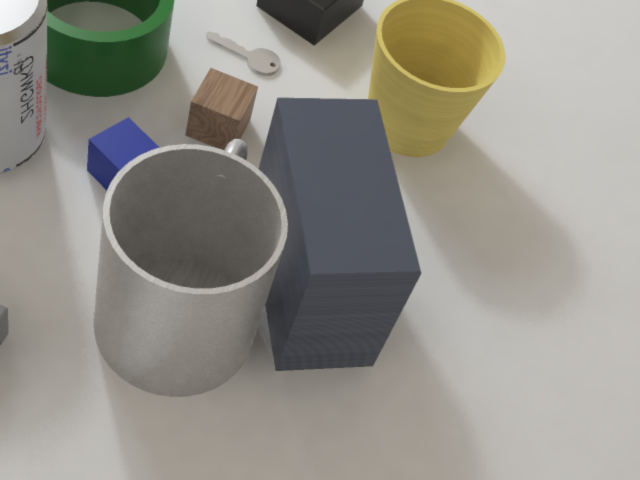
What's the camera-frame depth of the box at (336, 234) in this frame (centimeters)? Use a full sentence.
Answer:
Relative to the camera, the box at (336, 234) sits at a depth of 52.9 cm.
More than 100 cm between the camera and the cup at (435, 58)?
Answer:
no
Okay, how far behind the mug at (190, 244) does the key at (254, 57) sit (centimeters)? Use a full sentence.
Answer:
Along the optical axis, the key at (254, 57) lies beyond the mug at (190, 244) by 11.7 cm.
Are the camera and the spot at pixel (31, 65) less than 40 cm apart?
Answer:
no
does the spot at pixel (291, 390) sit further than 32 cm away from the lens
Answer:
yes
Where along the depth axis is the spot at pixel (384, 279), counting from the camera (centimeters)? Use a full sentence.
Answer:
The distance from the camera to the spot at pixel (384, 279) is 52.6 cm.
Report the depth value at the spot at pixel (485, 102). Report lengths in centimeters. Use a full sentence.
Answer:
In camera coordinates, the spot at pixel (485, 102) has a depth of 74.4 cm.
